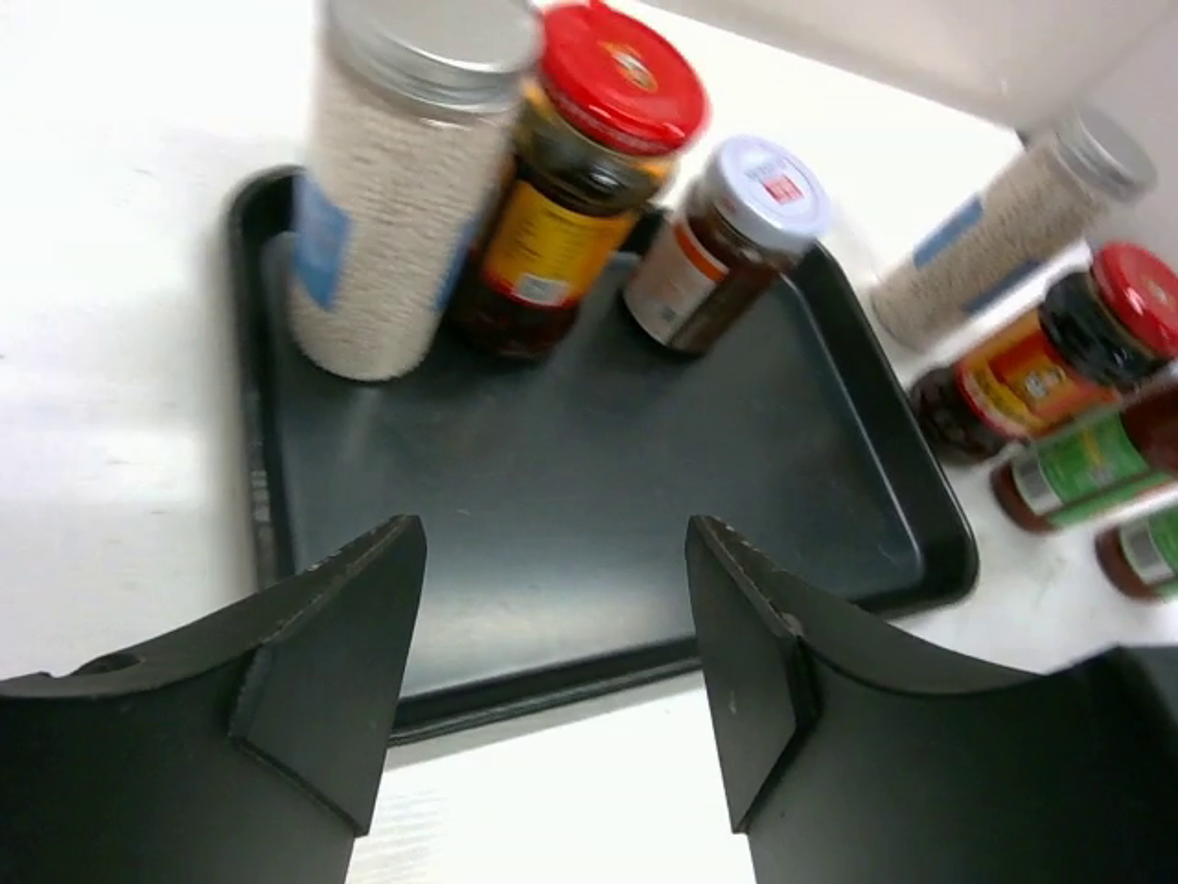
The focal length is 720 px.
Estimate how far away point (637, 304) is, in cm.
36.7
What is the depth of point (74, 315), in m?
0.263
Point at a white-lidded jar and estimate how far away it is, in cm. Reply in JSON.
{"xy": [415, 105], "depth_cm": 18.7}
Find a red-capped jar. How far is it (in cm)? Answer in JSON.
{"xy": [1101, 332], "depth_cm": 33.5}
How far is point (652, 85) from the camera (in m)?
0.236
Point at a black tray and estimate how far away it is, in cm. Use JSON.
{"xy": [554, 477], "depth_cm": 31.3}
